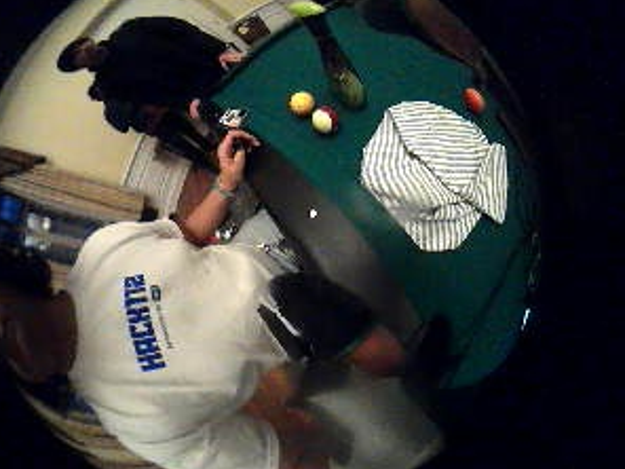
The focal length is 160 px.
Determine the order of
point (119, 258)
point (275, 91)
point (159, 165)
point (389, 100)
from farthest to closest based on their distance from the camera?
point (159, 165) > point (275, 91) > point (389, 100) > point (119, 258)

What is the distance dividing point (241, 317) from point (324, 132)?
369 millimetres

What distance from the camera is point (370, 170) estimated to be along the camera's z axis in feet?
0.809

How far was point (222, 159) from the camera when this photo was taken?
286 mm

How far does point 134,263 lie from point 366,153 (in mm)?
436

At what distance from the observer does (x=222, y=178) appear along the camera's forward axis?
310 mm

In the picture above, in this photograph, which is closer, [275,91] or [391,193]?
[391,193]

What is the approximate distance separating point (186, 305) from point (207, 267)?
94 millimetres

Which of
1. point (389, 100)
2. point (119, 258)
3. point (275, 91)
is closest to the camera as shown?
point (119, 258)

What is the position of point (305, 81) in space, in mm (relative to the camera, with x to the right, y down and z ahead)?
(11, -451, 370)

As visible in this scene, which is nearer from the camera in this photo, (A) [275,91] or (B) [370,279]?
(B) [370,279]

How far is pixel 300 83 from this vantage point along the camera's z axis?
14.70 inches

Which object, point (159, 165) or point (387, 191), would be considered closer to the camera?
point (387, 191)

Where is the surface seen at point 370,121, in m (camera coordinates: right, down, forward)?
(0.133, -0.226, 0.294)

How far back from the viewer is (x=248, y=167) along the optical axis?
0.346 metres

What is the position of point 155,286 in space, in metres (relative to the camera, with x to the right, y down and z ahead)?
(-0.215, 0.081, 0.155)

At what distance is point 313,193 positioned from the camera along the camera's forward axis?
0.277 meters

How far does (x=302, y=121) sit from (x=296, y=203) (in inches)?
8.88

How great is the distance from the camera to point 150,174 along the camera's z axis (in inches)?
58.42

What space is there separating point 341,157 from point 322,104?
0.172 metres

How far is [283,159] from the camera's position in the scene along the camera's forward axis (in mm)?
312

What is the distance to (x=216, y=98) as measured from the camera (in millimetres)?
504

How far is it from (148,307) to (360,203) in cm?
33.8
